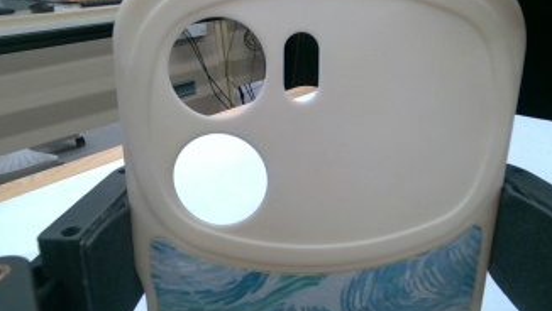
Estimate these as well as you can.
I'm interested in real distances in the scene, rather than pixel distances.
Operator: How far is it from the point at (x=334, y=21) over to the point at (x=364, y=70)?
Robot: 1.0 cm
Operator: the depth at the point at (x=364, y=70)?
Robot: 6.4 cm
Operator: What is the distance between the camera and the point at (x=131, y=257)?
Robot: 7.7 cm
Operator: Identify the one closer to the camera: the point at (x=334, y=21) or the point at (x=200, y=70).
Robot: The point at (x=334, y=21)
Operator: Work out how far the point at (x=114, y=264) is from the camera's viewpoint.
Robot: 7.1 cm
